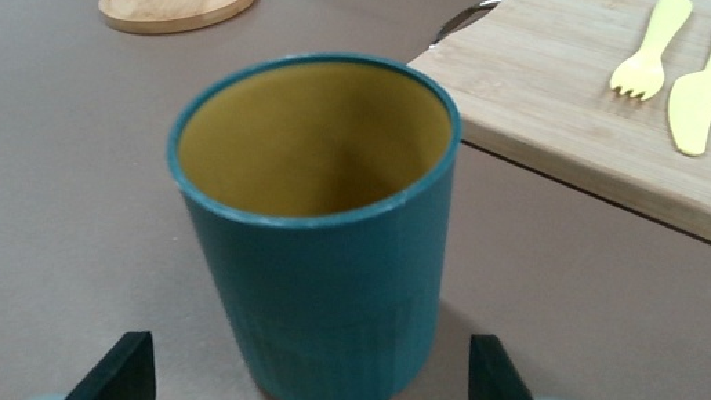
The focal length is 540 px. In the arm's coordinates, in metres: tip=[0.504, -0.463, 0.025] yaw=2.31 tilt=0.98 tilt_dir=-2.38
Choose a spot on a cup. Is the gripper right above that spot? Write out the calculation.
Cup: pixel (312, 240)
Going straight down, the gripper lands at: (311, 365)
Error right in the picture ≈ 0.007 m
Error up in the picture ≈ -0.004 m
Picture right, in the arm's axes = (cos(yaw), sin(yaw)) = (cos(2.31), sin(2.31)) = (-0.674, 0.739)
Picture up, in the arm's axes = (-sin(yaw), cos(yaw)) = (-0.739, -0.674)
Move = error right × picture right + error up × picture up = 0.007 × (-0.674, 0.739) + (-0.004) × (-0.739, -0.674) = (-0.002, 0.008) m
New position = tip + move = (0.504, -0.463) + (-0.002, 0.008) = (0.502, -0.455) m
Distance to move = √((-0.002)² + 0.008²) = 0.008 m
Lined up (within 0.02 m)? 0.008 < 0.02, so yes
